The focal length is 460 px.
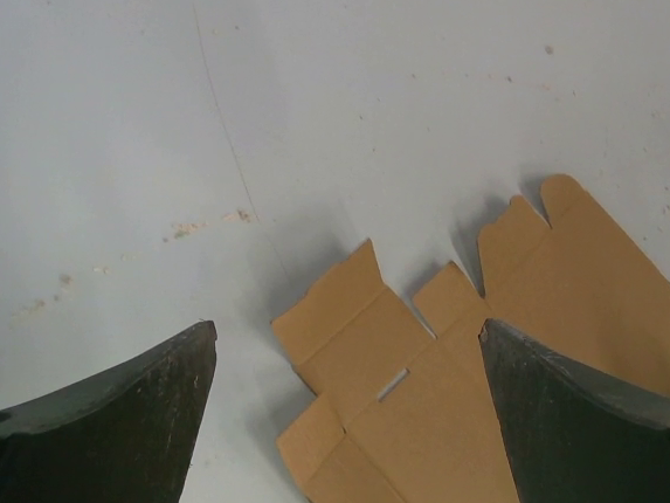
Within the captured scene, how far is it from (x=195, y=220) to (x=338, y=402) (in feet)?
0.521

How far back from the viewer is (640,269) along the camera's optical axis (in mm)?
373

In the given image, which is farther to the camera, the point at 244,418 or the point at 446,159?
the point at 446,159

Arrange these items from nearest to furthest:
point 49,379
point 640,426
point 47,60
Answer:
point 640,426
point 49,379
point 47,60

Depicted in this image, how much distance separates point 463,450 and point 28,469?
0.299 meters

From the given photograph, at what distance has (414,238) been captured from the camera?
347 millimetres

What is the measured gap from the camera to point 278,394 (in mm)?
300

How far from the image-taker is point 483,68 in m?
0.401

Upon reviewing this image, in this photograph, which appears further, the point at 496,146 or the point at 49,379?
the point at 496,146

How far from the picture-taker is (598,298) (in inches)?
14.10

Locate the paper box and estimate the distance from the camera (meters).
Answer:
[442,401], 0.316 meters

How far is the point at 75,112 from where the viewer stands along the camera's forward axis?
32.8 centimetres

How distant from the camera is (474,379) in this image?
1.061 ft

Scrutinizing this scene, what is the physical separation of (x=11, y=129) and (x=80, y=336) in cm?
15.1

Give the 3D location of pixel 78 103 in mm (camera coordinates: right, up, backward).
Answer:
(-181, 104, -330)

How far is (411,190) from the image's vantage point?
357mm

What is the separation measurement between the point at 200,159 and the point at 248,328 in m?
0.126

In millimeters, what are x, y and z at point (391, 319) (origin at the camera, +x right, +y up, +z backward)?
(40, -49, -323)
